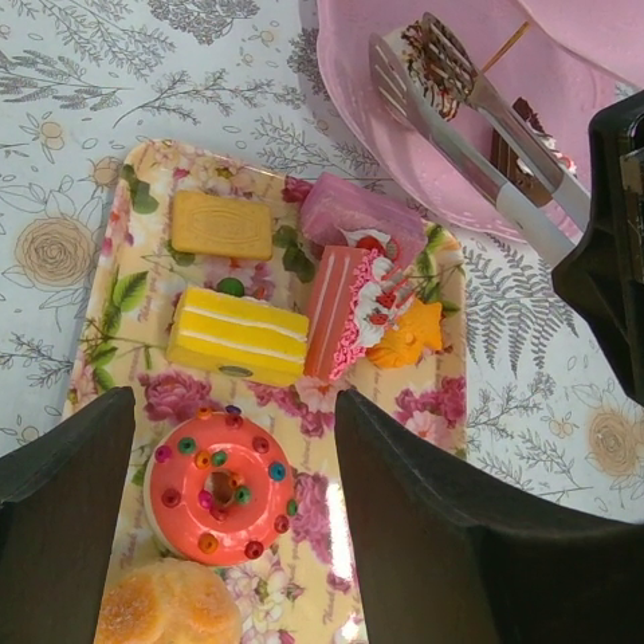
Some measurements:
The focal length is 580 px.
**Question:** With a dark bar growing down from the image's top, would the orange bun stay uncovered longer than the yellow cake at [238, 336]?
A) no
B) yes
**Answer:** B

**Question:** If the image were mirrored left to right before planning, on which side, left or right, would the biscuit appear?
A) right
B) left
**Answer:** A

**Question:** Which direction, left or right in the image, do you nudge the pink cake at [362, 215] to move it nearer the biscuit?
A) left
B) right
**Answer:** A

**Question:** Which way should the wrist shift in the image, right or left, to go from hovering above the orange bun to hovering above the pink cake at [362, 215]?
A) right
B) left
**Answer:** A

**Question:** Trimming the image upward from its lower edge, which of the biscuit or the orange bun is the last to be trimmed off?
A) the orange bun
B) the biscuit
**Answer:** B

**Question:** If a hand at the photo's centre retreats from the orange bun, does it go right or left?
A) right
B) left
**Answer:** A

